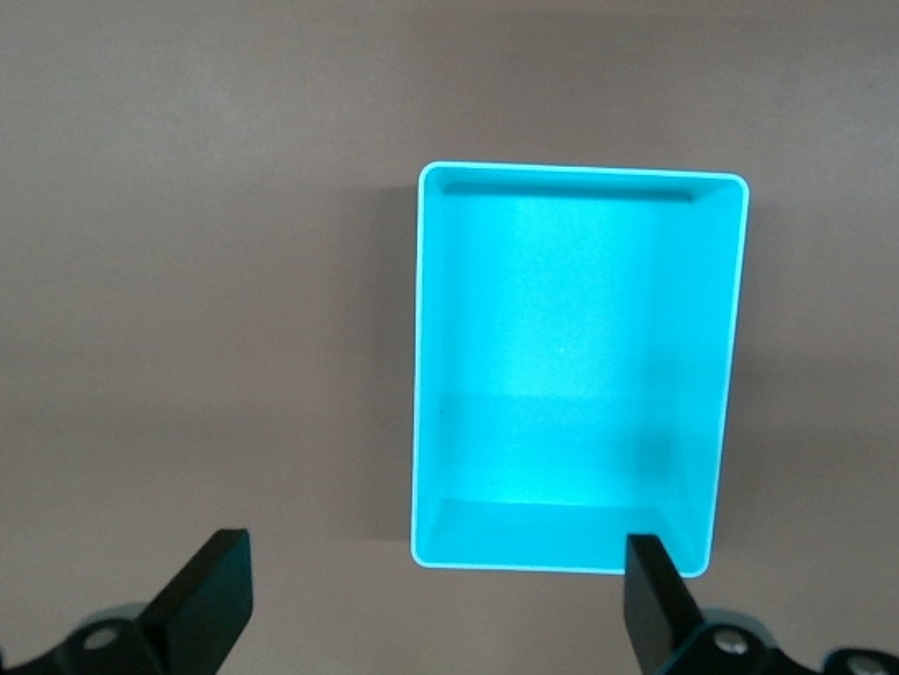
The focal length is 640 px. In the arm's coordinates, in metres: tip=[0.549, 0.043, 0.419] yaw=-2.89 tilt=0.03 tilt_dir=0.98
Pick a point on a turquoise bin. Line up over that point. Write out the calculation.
Turquoise bin: at (578, 287)
Spot straight below the gripper: (480, 317)
Error right in the image ≈ 0.086 m
Error up in the image ≈ 0.026 m
Image right, in the arm's axes = (cos(yaw), sin(yaw)) = (cos(-2.89), sin(-2.89)) = (-0.969, -0.249)
Image up, in the arm's axes = (-sin(yaw), cos(yaw)) = (0.249, -0.969)
Move = error right × image right + error up × image up = 0.086 × (-0.969, -0.249) + 0.026 × (0.249, -0.969) = (-0.077, -0.047) m
New position = tip + move = (0.549, 0.043) + (-0.077, -0.047) = (0.472, -0.004) m
Distance to move = √((-0.077)² + (-0.047)²) = 0.090 m
Already lined up (within 0.02 m)? 0.090 ≥ 0.02, so no
